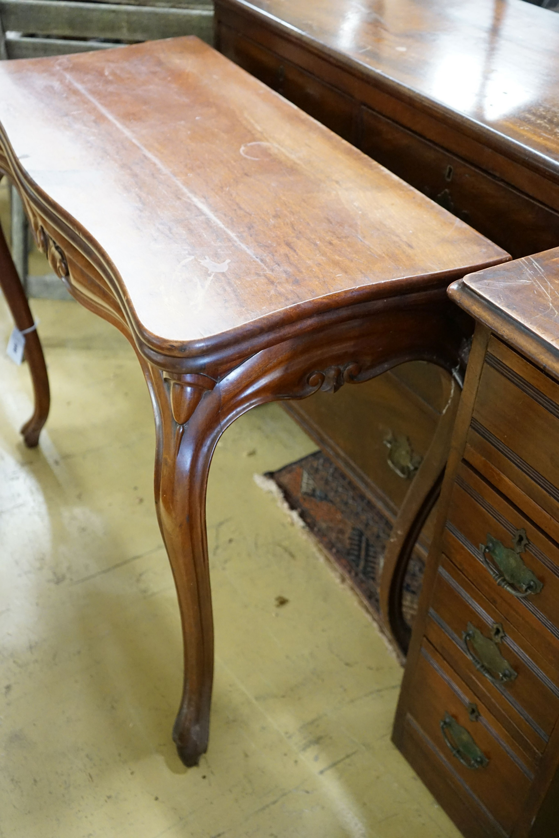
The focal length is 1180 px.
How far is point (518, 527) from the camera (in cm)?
143.8
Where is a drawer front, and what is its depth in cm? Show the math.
Location: (468, 742)
Edges: (418, 661), (515, 819)
Span in pixels = √((515 − 418)² + (819 − 661)²) = 185 px
Physical span ≈ 26.0 cm
Depth = focal length × physical span / span in pixels = 1180 × 26.0 / 185 = 165.8 cm
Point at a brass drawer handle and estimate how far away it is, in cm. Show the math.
Location: (510, 565)
Edges: (488, 533), (529, 595)
Span in pixels = √((529 − 488)² + (595 − 533)²) = 74 px
Physical span ≈ 9.2 cm
Depth = focal length × physical span / span in pixels = 1180 × 9.2 / 74 = 146.7 cm
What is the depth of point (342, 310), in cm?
145.3
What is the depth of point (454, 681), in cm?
164.7
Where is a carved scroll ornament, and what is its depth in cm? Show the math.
Location: (50, 250)
Edges: (31, 216), (67, 278)
Span in pixels = √((67 − 31)² + (278 − 216)²) = 72 px
Physical span ≈ 10.5 cm
Depth = focal length × physical span / span in pixels = 1180 × 10.5 / 72 = 172.1 cm
